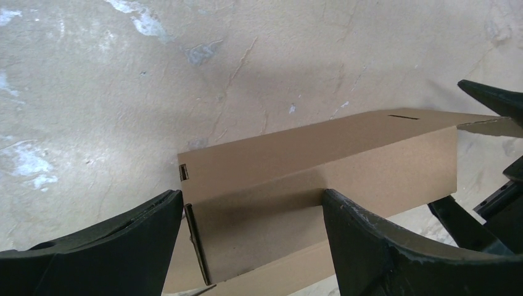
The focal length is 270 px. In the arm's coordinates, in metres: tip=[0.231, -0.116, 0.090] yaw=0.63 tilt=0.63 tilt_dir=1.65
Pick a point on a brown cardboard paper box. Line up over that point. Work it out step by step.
Brown cardboard paper box: pixel (378, 154)
Where the gripper would land: (251, 195)
Offset right in the image ~ 0.072 m
Offset up in the image ~ 0.021 m
Image right, in the arm's axes = (cos(yaw), sin(yaw)) = (cos(0.63), sin(0.63)) = (0.808, 0.589)
Image up, in the arm's axes = (-sin(yaw), cos(yaw)) = (-0.589, 0.808)
Move = offset right * image right + offset up * image up = 0.072 * (0.808, 0.589) + 0.021 * (-0.589, 0.808) = (0.046, 0.059) m
Goal = tip + move = (0.231, -0.116) + (0.046, 0.059) = (0.277, -0.057) m
Length of the move = sqrt(0.046**2 + 0.059**2) = 0.075 m
Lined up before the move (within 0.02 m)? 0.075 >= 0.02, so no
